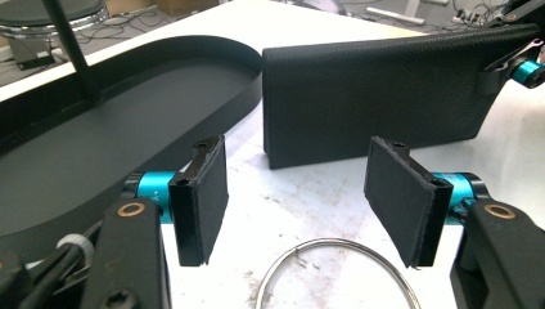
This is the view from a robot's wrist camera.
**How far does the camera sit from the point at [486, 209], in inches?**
Estimated at 2.6 inches.

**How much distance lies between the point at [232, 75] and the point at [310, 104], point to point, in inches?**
Roughly 6.5 inches in a straight line.

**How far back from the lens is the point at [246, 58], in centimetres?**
The point at [246, 58] sits about 32.9 centimetres away.

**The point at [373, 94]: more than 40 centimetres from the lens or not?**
No.

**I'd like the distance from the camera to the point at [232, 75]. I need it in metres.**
0.327 metres or so.

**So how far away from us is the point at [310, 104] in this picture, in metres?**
That's 0.192 metres.

